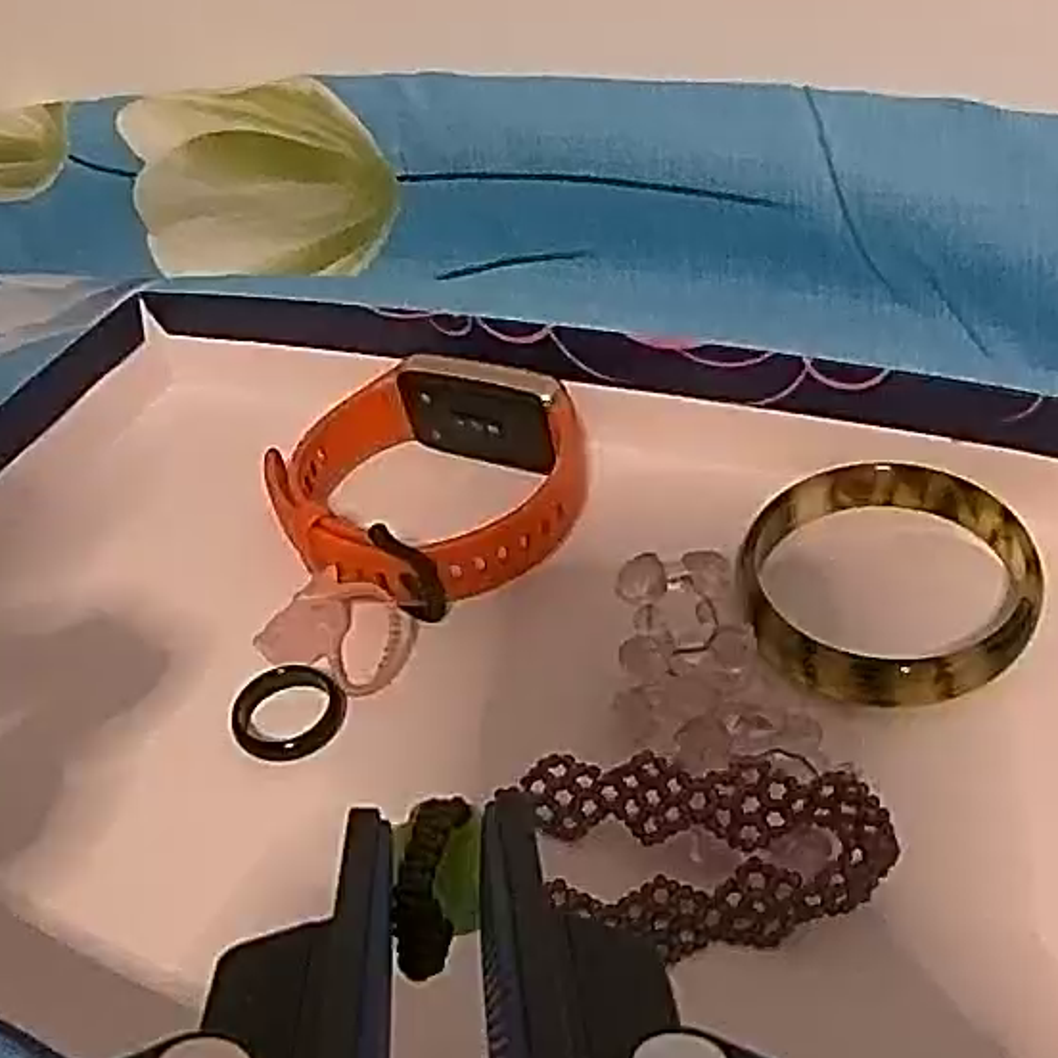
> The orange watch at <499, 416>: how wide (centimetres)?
about 6.7 centimetres
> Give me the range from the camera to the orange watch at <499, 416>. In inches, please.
about 10.4 inches
